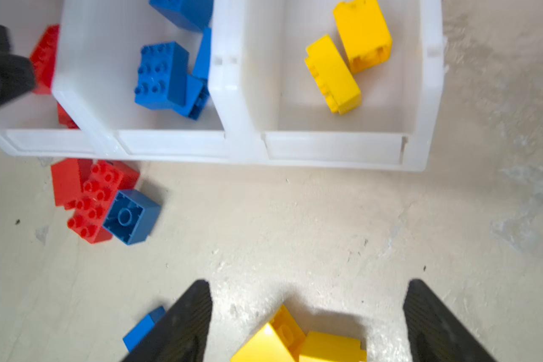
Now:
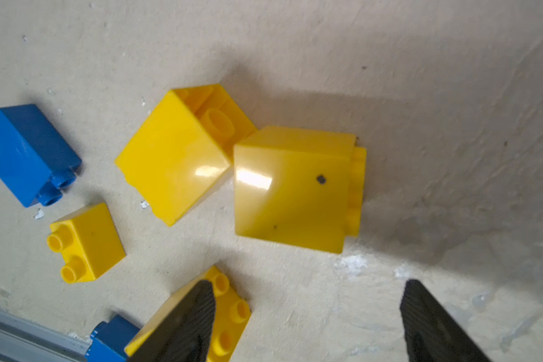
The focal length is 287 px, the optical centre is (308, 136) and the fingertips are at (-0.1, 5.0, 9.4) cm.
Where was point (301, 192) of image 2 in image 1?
out of view
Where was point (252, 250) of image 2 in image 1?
out of view
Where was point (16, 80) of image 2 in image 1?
[153, 290]
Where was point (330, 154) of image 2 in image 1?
out of view
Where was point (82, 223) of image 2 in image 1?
out of view
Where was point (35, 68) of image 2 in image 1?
[169, 283]
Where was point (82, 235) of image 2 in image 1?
out of view
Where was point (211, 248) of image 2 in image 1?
out of view
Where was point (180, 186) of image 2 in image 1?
out of view
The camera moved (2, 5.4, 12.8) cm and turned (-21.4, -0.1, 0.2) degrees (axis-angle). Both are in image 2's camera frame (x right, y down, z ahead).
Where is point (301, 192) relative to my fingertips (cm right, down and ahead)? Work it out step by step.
In image 1: out of view, so can't triangulate
Depth by eye: about 9.2 cm
Right of the camera = (x - centre x) * depth / focal length = (301 - 308) * 9.2 / 287 = -0.2 cm
Down from the camera = (y - centre y) * depth / focal length = (192 - 136) * 9.2 / 287 = 1.8 cm
Offset = (right, down, depth) - fingertips = (-0.2, 1.8, 9.2) - (-0.1, 5.0, 9.4) = (-0.1, -3.2, -0.2) cm
Between the fingers? no
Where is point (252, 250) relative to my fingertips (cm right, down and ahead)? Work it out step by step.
In image 1: out of view, so can't triangulate
Depth by eye: about 14.1 cm
Right of the camera: about -2.7 cm
Down from the camera: about 5.3 cm
Offset = (right, down, depth) - fingertips = (-2.7, 5.3, 14.1) - (-0.1, 5.0, 9.4) = (-2.6, 0.3, 4.7) cm
Between the fingers? no
